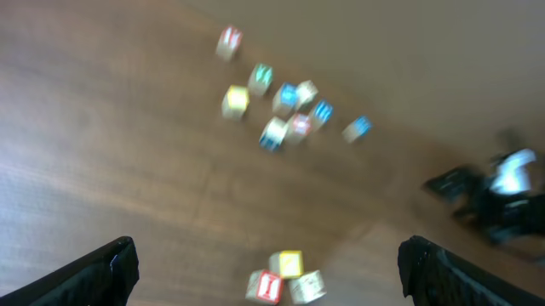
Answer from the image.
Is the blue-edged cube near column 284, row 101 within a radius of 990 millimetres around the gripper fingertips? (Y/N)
Y

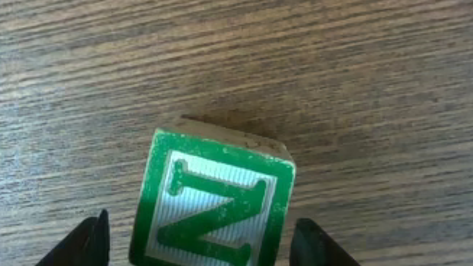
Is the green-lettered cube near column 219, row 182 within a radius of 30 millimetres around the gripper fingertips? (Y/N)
Y

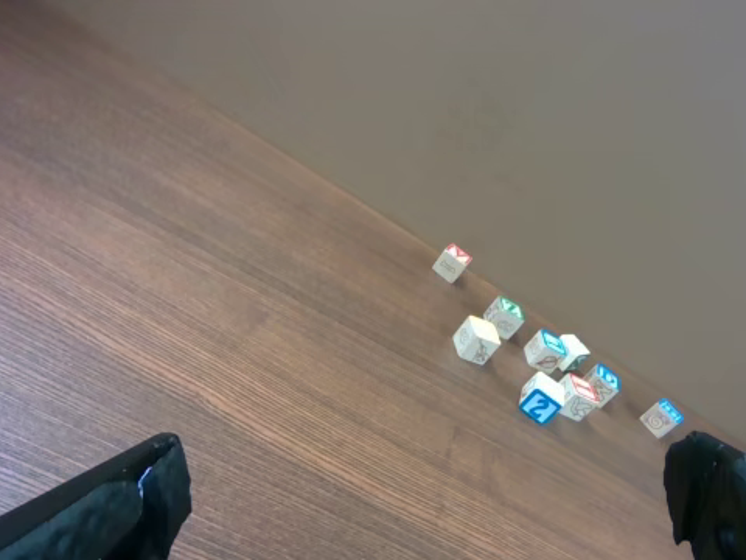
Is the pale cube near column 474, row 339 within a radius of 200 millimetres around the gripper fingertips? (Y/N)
N

